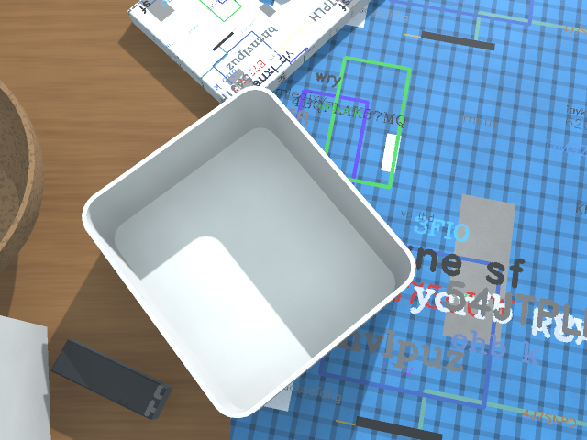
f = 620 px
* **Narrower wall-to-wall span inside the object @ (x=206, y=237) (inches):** 4.7 inches
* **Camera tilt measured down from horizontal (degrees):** 75°
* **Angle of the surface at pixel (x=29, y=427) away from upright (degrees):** 0°
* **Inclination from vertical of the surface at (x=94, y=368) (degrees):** 90°
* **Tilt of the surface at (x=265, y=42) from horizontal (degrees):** 0°
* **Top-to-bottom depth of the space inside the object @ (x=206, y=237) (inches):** 2.0 inches
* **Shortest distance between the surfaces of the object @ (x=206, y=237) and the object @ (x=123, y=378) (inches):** 0.7 inches
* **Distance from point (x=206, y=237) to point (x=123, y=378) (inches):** 3.6 inches
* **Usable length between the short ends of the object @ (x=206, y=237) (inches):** 5.3 inches
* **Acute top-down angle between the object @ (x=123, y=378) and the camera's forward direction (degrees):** 65°
